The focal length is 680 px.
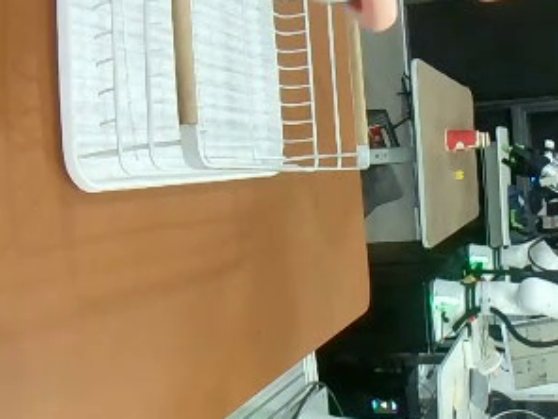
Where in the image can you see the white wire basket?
(174, 33)

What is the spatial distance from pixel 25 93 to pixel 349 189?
77.1cm

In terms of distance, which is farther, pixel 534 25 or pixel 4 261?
pixel 534 25

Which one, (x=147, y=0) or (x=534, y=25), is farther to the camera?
(x=534, y=25)

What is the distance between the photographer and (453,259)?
2.483 m

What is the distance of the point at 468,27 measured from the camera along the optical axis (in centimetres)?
482.2

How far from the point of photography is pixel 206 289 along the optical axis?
749mm

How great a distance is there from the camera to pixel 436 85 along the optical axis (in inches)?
88.65

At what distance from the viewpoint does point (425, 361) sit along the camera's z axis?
2.156 m

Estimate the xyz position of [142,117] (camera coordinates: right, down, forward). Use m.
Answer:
(-0.133, -0.088, 0.651)

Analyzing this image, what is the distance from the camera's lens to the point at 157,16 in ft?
2.223

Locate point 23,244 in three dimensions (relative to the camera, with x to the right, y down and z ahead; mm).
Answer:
(-197, 24, 502)

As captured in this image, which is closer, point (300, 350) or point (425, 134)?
point (300, 350)

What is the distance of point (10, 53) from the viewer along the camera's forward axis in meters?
0.498

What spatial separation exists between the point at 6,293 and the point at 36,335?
45 mm

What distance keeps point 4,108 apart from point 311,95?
24.35 inches

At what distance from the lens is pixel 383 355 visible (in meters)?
2.236

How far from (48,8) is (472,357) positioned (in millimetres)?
2278
